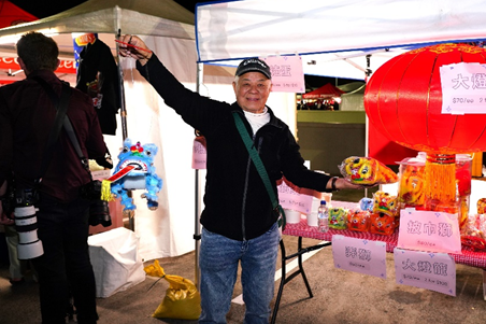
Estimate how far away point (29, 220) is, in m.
2.01
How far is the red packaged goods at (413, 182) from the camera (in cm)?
227.9
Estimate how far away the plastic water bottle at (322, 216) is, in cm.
247.0
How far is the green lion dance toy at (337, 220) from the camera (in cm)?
245.5
